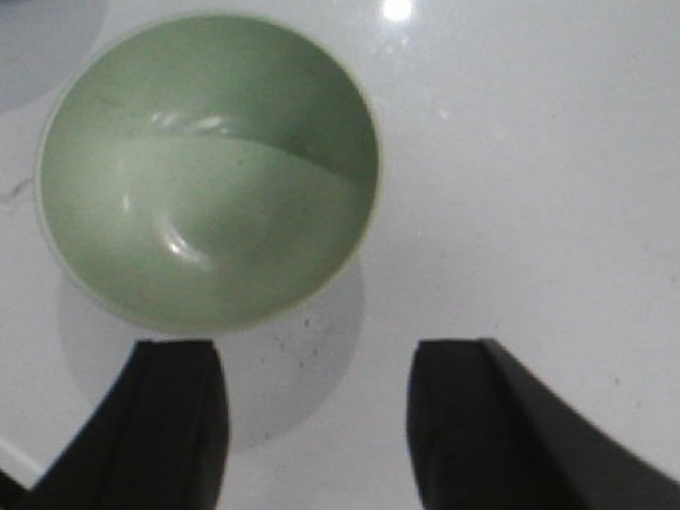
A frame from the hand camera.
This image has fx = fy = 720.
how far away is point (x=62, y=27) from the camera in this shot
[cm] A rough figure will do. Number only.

34

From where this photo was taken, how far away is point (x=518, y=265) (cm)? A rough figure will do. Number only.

32

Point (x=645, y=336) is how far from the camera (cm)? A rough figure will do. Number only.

32

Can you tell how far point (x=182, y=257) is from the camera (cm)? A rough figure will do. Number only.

32

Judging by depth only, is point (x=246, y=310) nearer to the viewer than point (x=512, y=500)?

No.

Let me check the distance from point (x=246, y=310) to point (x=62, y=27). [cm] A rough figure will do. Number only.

18

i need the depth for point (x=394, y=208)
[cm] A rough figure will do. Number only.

33

